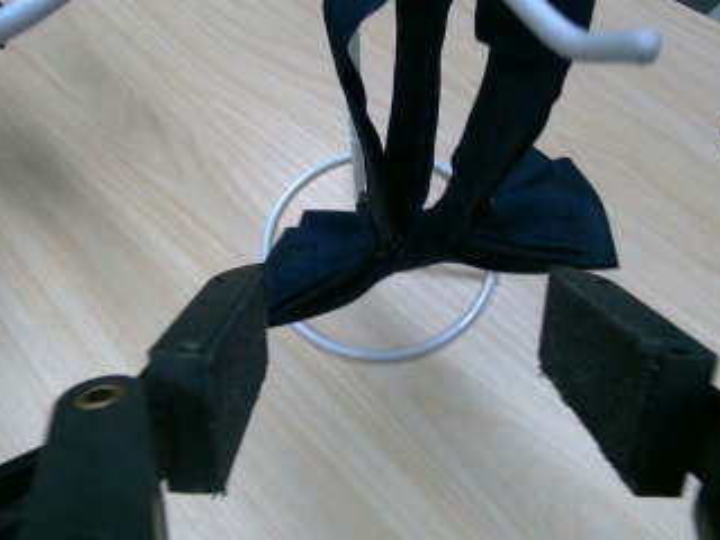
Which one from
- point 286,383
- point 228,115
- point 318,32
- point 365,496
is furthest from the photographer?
point 318,32

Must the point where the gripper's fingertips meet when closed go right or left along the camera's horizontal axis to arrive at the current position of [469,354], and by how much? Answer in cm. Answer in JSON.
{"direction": "right", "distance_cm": 4.9}

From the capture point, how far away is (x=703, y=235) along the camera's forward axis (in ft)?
0.92

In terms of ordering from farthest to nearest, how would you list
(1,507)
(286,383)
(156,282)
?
(156,282), (286,383), (1,507)

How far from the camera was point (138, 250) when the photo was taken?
0.965ft

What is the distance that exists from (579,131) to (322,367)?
0.729 feet

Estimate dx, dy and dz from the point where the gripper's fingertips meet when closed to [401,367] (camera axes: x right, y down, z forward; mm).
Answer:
(13, 45, 145)

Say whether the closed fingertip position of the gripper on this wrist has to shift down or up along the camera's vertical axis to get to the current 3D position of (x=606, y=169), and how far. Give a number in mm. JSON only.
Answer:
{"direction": "up", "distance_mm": 69}

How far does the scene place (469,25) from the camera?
36.1 centimetres

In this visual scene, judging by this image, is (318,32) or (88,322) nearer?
(88,322)

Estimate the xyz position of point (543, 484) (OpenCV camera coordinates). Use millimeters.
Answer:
(87, 102, 232)

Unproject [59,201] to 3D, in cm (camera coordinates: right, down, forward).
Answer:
(-19.3, -4.4, 31.3)

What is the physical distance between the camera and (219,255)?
0.29m

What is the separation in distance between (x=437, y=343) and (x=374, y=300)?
0.138ft

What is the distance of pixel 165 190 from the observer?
0.31 m

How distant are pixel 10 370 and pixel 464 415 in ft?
0.81

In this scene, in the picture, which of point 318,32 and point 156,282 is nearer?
point 156,282

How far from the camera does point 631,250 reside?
279mm

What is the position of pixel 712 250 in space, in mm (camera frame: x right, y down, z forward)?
(201, -11, 277)

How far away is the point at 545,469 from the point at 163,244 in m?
0.24

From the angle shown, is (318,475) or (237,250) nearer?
(318,475)

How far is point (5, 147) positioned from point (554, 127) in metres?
0.37

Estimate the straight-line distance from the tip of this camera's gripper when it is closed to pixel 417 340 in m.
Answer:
0.15

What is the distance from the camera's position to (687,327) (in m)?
0.26

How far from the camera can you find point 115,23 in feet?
1.25

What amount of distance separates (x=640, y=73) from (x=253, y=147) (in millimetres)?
269

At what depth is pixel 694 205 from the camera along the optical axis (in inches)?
11.41
